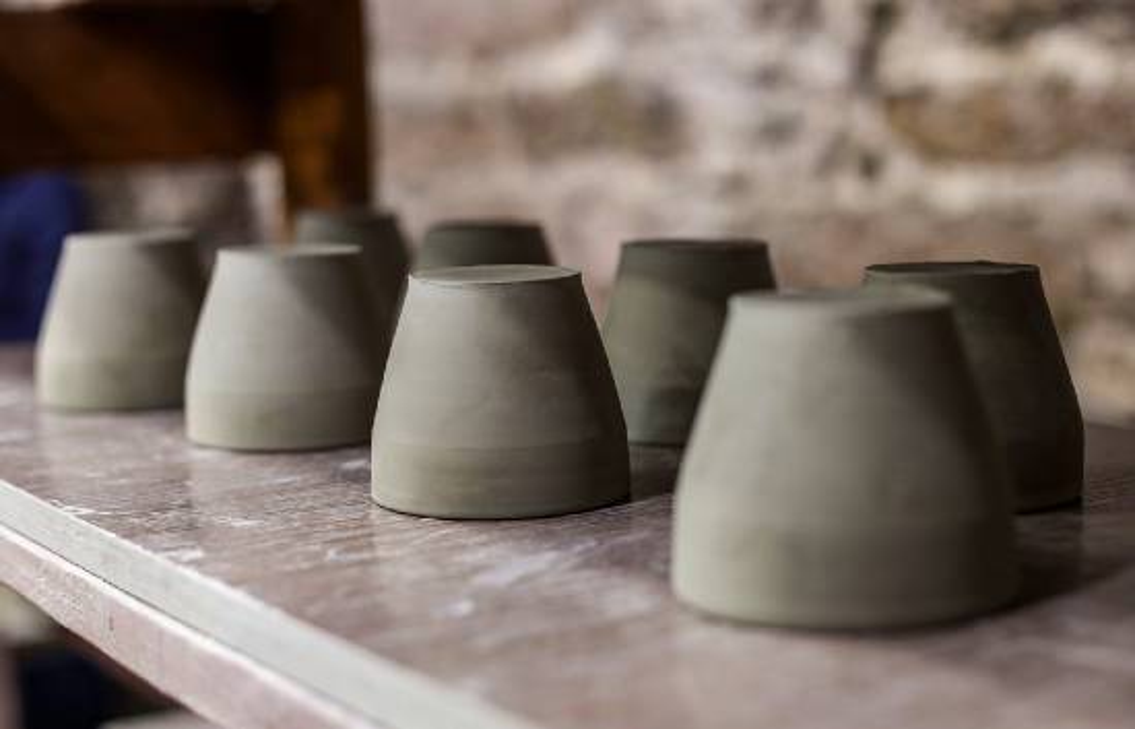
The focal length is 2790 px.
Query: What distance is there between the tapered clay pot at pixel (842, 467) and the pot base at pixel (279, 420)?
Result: About 14.7 in.
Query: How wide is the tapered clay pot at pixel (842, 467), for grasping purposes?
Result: About 4.1 in.
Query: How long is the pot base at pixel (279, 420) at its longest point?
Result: About 3.1 in.
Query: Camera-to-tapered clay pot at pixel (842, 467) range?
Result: About 35.0 in.
